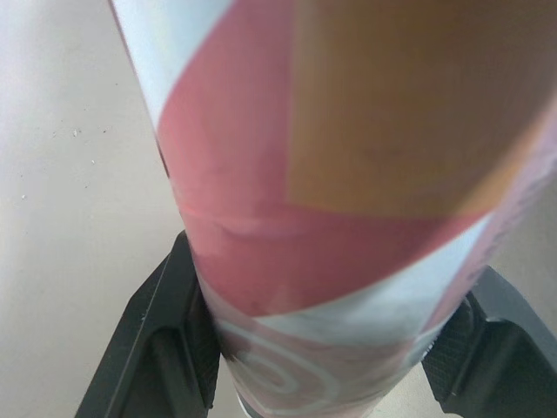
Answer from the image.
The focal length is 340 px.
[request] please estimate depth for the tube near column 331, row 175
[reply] 1.8 in
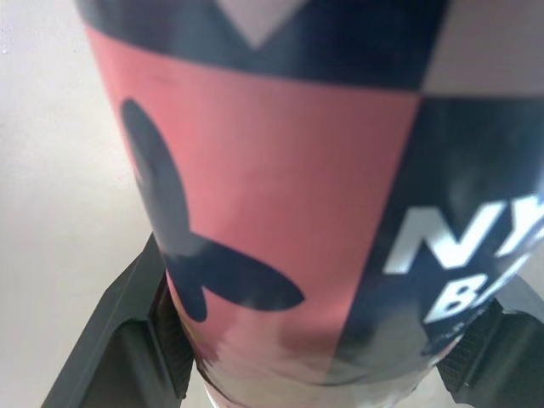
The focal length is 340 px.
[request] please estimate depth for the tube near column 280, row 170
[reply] 1.5 in
